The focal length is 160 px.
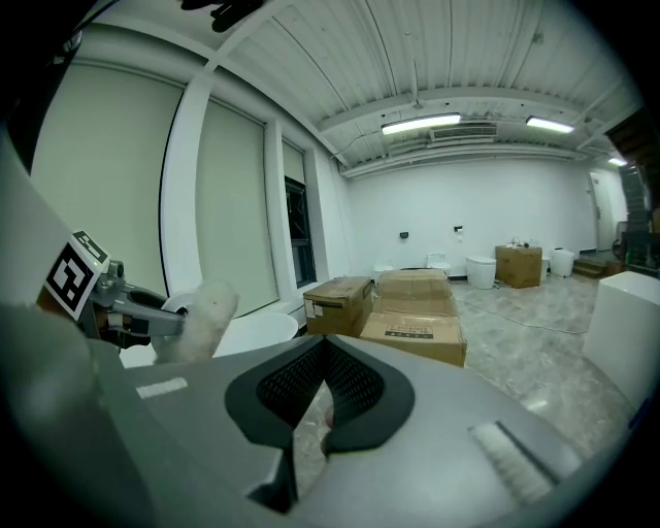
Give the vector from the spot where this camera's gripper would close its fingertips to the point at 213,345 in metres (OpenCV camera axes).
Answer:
(-0.127, 0.048, 0.038)

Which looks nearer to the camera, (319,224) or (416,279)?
(416,279)

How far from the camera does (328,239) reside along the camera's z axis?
7.295 ft

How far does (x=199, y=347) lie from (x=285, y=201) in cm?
154.7

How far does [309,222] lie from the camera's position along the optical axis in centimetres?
220.4

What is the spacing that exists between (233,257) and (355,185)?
2836 millimetres

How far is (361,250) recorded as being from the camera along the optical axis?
3.212m

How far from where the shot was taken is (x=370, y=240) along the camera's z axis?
3.111 metres

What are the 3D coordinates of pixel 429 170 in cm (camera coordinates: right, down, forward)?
(192.6, -170.0, 242.9)

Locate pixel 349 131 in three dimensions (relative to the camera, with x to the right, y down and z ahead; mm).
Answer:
(324, -2026, 2041)

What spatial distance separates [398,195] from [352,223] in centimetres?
108.0

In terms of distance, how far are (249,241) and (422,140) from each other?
10.169 ft

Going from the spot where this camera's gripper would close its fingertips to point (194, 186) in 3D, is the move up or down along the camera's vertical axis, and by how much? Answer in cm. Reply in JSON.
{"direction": "up", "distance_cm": 52.7}

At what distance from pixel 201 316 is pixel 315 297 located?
1.187m

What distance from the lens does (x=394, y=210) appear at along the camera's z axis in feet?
9.341

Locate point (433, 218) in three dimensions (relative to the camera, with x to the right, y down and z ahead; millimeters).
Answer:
(1966, -778, 2543)

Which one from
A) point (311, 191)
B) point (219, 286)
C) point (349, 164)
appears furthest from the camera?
point (349, 164)

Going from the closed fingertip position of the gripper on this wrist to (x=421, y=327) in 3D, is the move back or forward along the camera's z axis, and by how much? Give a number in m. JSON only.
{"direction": "forward", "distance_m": 0.625}

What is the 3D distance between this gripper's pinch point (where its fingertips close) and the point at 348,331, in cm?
120.9

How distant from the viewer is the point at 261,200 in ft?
4.711

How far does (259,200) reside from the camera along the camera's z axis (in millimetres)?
1412

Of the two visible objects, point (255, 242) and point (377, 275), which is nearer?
point (255, 242)

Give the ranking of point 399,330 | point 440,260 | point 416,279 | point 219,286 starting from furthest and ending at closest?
point 440,260, point 416,279, point 399,330, point 219,286

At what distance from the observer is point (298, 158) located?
2.029 meters

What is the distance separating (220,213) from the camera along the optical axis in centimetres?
106.2

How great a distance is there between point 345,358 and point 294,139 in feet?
8.112

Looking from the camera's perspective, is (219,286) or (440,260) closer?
(219,286)
